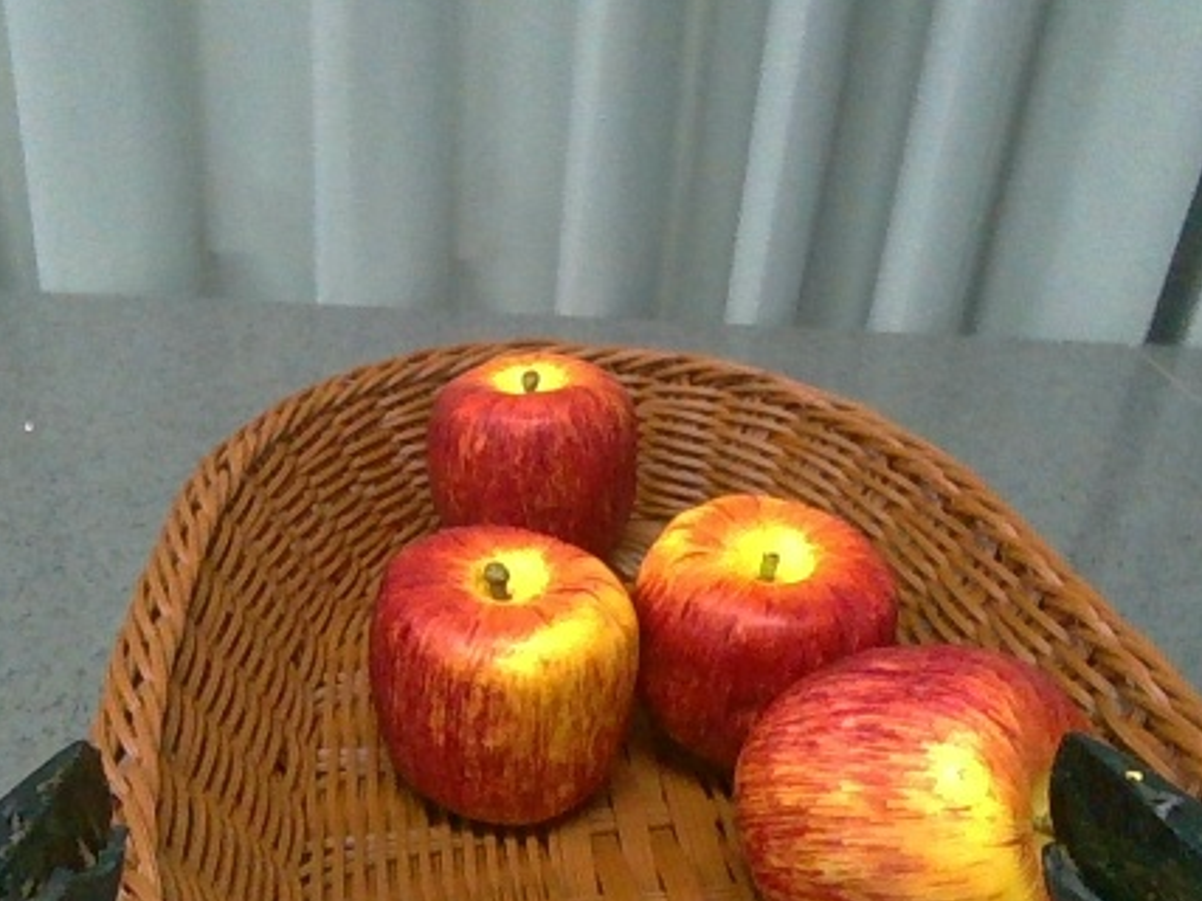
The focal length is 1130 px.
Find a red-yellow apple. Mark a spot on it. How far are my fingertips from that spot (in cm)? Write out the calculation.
Where the fingertips would meet: pixel (556, 755), depth ≈ 10.2 cm
Red-yellow apple: pixel (505, 634), depth ≈ 26.2 cm
Ahead = object depth − fingertip depth = 26.2 − 10.2 = 16.0 cm
Right of the fingertips ≈ 0.2 cm
Down from the fingertips ≈ 0.6 cm
Straight-line distance = √(ahead² + right² + down²) = √(16.0² + 0.2² + 0.6²) = 16.0 cm
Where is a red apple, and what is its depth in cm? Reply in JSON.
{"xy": [893, 817], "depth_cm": 21.4}
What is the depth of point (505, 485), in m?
0.346
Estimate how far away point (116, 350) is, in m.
0.599
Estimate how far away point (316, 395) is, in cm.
38.5
